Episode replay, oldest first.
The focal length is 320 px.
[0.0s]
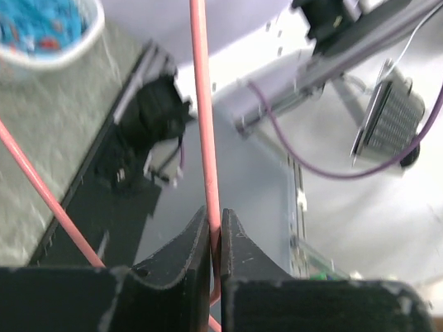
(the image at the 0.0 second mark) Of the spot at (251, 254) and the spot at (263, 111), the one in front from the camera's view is the spot at (251, 254).
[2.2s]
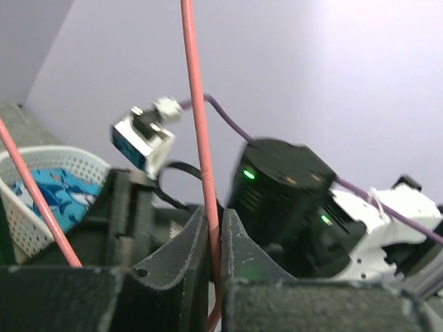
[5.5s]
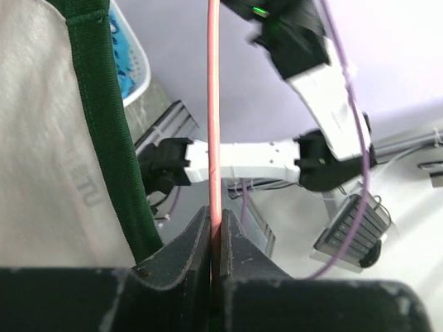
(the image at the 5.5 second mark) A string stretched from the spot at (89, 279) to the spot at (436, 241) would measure 1220 mm.
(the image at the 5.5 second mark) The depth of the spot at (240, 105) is 830 mm.
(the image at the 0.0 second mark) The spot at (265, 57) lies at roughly 438 mm from the camera.
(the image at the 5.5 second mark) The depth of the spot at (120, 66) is 617 mm.
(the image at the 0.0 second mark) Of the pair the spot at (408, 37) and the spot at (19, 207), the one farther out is the spot at (408, 37).
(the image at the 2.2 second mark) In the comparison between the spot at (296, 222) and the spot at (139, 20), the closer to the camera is the spot at (296, 222).
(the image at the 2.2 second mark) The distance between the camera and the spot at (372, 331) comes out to 30 mm.
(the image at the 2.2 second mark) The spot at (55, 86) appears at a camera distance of 835 mm.
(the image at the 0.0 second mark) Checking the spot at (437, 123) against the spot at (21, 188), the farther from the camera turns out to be the spot at (437, 123).
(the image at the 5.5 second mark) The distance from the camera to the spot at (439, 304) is 1169 mm.
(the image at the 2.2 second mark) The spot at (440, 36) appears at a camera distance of 613 mm.
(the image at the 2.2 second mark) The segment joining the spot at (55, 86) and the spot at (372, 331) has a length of 942 mm.
